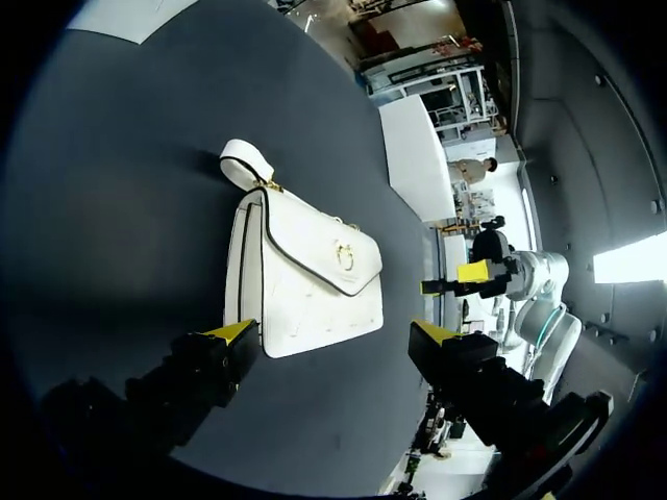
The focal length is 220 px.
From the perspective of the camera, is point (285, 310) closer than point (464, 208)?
Yes

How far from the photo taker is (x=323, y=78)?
1.186 ft

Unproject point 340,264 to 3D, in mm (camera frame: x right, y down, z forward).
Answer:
(7, 16, 224)

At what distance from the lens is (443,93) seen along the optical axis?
105.10 inches

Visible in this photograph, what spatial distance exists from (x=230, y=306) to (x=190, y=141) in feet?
0.514

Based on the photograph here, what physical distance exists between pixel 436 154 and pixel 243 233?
1.746ft

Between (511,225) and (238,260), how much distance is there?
6074 mm

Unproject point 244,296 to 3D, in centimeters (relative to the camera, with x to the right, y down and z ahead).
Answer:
(-6.6, 3.6, 15.2)

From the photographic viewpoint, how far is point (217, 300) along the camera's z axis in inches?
6.71

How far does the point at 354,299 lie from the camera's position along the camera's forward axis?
246mm

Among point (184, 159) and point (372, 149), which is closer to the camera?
point (184, 159)

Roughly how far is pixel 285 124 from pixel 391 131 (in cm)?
44.3

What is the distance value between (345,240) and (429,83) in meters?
3.809

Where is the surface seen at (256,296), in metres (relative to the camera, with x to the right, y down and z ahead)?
(-0.054, 0.034, 0.146)

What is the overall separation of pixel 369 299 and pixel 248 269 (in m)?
0.170

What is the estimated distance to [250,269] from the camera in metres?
0.155

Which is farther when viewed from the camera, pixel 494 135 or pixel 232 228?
pixel 494 135

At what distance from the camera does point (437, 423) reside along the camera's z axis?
143.0 centimetres

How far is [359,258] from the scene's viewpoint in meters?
0.261

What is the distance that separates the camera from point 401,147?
0.559 metres

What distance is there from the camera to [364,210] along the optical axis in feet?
1.378

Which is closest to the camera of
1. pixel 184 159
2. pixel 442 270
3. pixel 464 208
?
pixel 184 159

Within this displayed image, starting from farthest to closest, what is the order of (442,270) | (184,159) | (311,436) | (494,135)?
(494,135) > (442,270) > (311,436) > (184,159)
